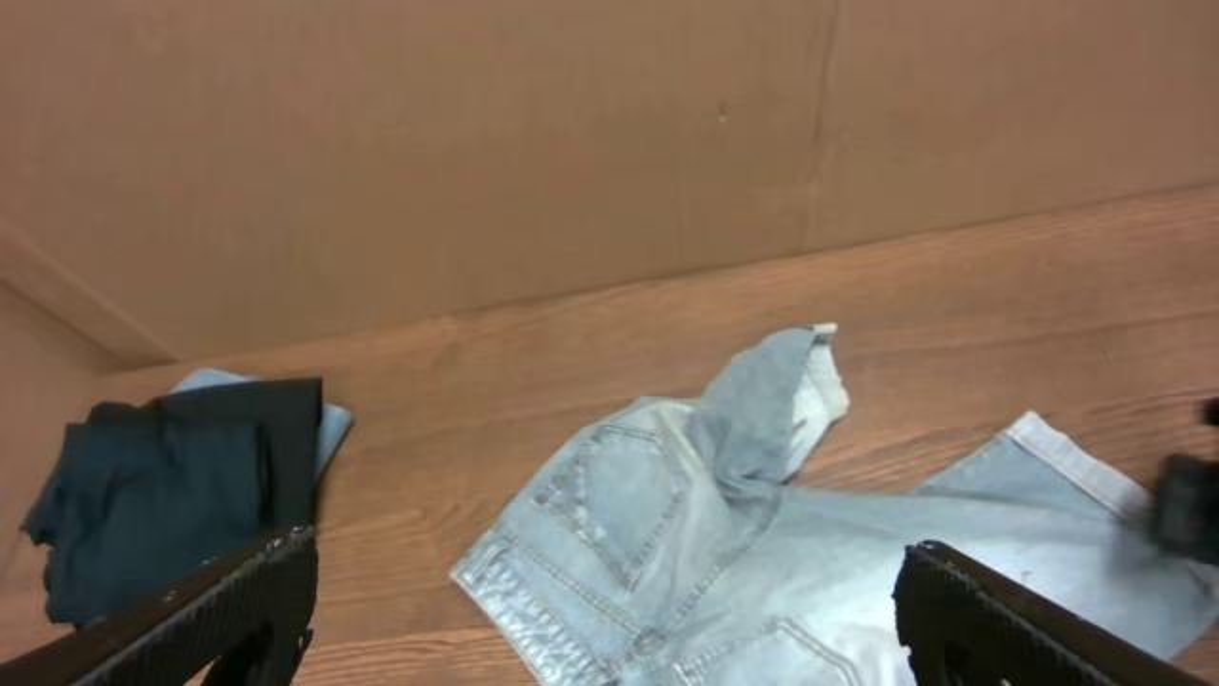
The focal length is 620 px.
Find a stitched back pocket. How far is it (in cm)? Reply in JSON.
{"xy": [616, 492], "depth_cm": 59.5}
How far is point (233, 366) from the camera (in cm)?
79.7
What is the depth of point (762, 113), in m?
0.597
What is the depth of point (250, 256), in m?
0.676
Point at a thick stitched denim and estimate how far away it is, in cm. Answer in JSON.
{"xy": [661, 570], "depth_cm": 53.4}
